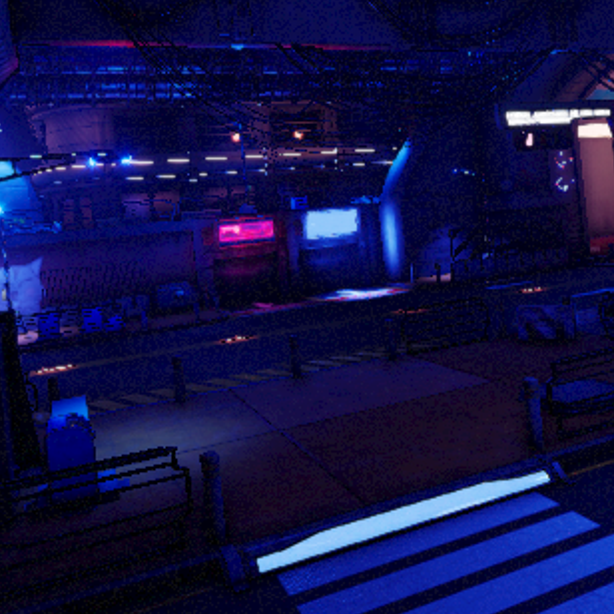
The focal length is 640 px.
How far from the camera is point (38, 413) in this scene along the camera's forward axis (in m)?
16.6

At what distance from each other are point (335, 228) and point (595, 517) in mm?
29815

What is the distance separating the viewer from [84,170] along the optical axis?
37220 millimetres

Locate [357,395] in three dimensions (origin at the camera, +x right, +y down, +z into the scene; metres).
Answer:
(1.13, 1.81, 14.29)

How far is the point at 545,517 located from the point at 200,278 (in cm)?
2808

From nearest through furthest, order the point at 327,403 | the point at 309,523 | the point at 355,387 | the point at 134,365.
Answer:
1. the point at 309,523
2. the point at 327,403
3. the point at 355,387
4. the point at 134,365

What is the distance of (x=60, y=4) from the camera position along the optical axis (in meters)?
13.2

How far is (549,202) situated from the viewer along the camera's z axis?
3618 centimetres

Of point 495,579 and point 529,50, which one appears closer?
point 495,579

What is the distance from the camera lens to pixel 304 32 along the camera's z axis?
1510 centimetres

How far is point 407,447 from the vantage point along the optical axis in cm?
1092

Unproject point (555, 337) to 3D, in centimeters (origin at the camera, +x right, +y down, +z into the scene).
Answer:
(680, 73, 1752)

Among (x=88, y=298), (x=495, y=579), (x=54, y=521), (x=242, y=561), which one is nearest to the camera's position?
(x=495, y=579)

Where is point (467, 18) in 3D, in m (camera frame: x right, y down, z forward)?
(4.50, -8.09, 16.69)

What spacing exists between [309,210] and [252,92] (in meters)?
8.47

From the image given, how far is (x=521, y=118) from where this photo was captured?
68.4 feet

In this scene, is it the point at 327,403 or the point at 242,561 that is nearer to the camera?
the point at 242,561

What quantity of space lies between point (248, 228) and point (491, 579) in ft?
96.3

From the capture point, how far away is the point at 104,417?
1483cm

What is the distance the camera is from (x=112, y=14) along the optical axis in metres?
12.7

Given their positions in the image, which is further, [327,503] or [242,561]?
[327,503]

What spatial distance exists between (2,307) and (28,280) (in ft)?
5.68

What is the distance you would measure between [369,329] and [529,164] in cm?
1930
